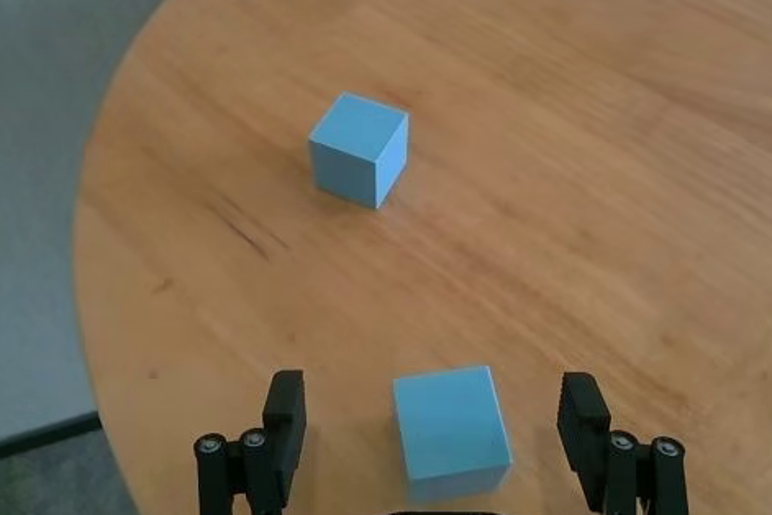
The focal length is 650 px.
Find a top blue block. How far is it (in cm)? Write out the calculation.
Position in the image: (358, 127)
Opposite edges: (325, 115), (391, 137)
Apparent size = sqrt((391 - 325)**2 + (137 - 115)**2) = 70 px
Real size ~ 2.9 cm
Depth = focal length * real size / apparent size = 650 * 2.9 / 70 = 26.9 cm
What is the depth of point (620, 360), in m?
0.230
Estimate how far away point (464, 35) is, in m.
0.340
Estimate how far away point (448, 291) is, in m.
0.247
